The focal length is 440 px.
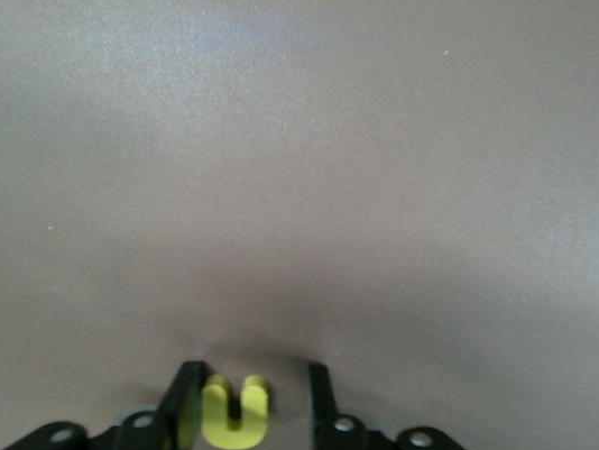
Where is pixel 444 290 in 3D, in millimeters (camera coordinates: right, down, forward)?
(51, 23, 154)

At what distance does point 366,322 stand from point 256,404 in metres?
0.05

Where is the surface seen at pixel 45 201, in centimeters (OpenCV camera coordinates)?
(-8.8, -0.8, 14.7)

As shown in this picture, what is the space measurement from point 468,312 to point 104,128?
142mm

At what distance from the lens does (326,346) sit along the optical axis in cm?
15.5

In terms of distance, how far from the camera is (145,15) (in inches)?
5.62

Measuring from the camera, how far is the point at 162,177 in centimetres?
14.8

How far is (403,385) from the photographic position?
157mm

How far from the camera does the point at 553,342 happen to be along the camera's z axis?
157 mm

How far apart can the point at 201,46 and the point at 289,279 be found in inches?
3.33

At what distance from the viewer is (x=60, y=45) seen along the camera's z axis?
14.3cm

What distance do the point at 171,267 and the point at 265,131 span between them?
5.7 cm

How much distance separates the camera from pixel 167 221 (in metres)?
0.15

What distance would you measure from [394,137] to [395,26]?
37 millimetres

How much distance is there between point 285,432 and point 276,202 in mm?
84

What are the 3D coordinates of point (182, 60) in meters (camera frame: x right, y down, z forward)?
(-0.039, -0.055, 0.145)

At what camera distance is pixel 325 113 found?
0.15 meters

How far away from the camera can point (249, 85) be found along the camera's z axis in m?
0.15
